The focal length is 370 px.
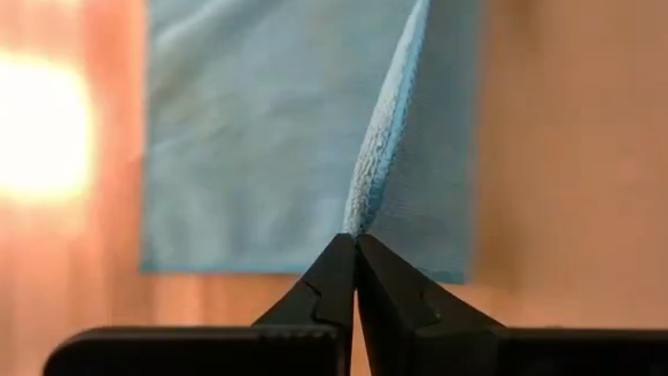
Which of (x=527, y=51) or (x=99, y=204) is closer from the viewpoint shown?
(x=527, y=51)

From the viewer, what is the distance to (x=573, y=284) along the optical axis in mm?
173

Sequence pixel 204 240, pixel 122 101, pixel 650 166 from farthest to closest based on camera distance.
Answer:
pixel 122 101, pixel 204 240, pixel 650 166

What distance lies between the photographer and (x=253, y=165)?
0.716 ft

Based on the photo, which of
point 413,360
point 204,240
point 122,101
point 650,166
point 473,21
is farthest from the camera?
point 122,101

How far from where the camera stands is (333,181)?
20.5cm

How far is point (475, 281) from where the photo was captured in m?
0.183

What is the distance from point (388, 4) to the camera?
0.207 metres

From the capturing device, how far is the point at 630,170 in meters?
0.172

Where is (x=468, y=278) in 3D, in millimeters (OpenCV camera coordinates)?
(66, 45, 184)

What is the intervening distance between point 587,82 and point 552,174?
0.154 ft

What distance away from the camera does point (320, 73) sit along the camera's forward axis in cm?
21.3

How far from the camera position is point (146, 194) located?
9.25 inches

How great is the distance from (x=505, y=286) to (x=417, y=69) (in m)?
0.119

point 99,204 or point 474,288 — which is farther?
point 99,204

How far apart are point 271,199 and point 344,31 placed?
0.104 meters

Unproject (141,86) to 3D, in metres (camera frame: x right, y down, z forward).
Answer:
(-0.128, -0.067, 0.243)

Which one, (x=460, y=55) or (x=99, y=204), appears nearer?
(x=460, y=55)

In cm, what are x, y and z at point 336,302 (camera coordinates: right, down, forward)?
(0.0, 2.0, 6.5)

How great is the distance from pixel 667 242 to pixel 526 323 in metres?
0.070

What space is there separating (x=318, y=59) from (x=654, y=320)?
20.6 cm

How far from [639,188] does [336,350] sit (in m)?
0.195

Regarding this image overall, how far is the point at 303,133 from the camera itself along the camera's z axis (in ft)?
0.697
